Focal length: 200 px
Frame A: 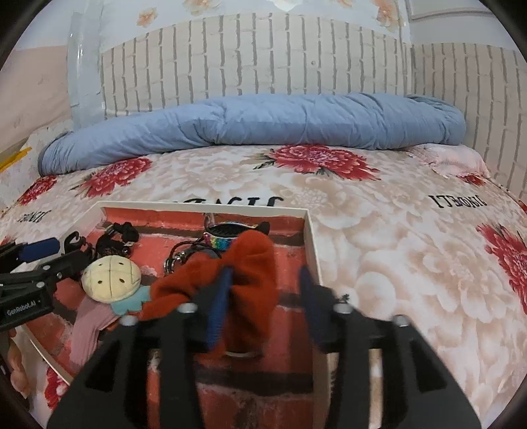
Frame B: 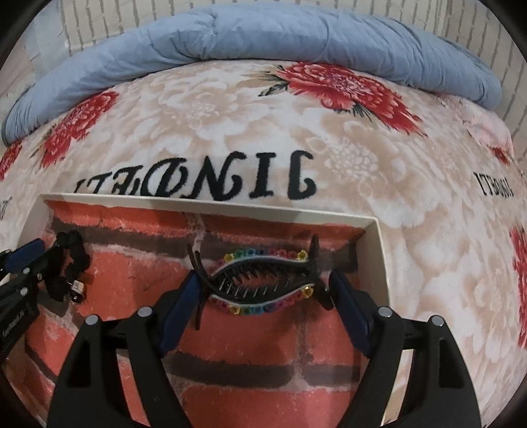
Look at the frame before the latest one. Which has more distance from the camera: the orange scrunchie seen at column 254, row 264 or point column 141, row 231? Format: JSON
{"estimate": "point column 141, row 231"}
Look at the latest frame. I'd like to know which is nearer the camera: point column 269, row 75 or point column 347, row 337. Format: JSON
{"estimate": "point column 347, row 337"}
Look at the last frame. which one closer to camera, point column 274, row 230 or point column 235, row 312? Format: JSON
{"estimate": "point column 235, row 312"}
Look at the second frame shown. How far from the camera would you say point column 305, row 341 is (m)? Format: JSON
{"estimate_m": 0.106}
